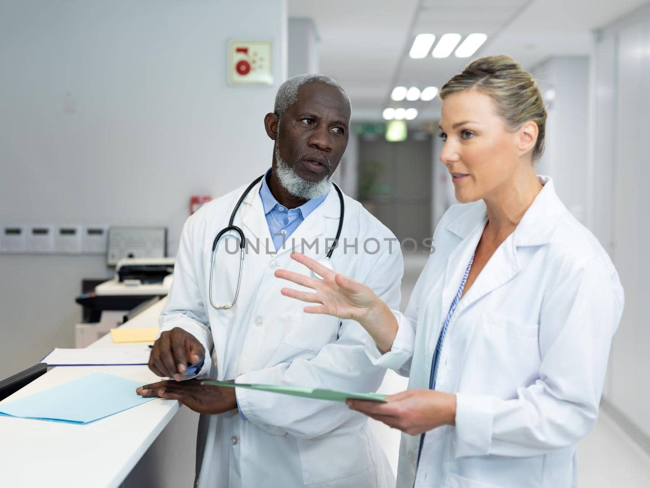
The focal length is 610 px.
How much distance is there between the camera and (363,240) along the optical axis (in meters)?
1.57

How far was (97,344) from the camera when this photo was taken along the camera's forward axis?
194 centimetres

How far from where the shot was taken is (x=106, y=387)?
1436mm

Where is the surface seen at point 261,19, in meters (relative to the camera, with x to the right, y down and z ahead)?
(-0.34, -1.22, 3.29)

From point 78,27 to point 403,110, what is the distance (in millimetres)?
7188

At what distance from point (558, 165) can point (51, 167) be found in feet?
13.8

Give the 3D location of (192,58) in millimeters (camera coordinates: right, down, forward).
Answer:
(-718, -1009, 3301)

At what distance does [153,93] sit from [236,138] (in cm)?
52

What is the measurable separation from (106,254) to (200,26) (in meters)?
1.35

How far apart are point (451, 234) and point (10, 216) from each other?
9.32ft

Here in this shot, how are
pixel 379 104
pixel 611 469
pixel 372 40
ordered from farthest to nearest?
pixel 379 104, pixel 372 40, pixel 611 469

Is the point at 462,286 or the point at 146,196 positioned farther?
the point at 146,196

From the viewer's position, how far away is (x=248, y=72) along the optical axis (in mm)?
3278

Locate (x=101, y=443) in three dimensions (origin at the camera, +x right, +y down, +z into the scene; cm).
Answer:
(-41, 36, 111)

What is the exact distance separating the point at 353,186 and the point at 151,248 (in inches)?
386

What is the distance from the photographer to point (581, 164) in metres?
5.49

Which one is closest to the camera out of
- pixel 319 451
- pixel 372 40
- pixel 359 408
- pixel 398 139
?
pixel 359 408

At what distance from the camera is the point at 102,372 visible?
1567 millimetres

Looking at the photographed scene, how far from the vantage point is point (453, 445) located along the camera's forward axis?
115 cm

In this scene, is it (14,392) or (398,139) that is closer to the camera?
(14,392)

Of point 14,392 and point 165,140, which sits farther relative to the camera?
point 165,140

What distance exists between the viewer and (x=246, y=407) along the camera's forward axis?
137 centimetres

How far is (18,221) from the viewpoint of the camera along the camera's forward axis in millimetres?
3373
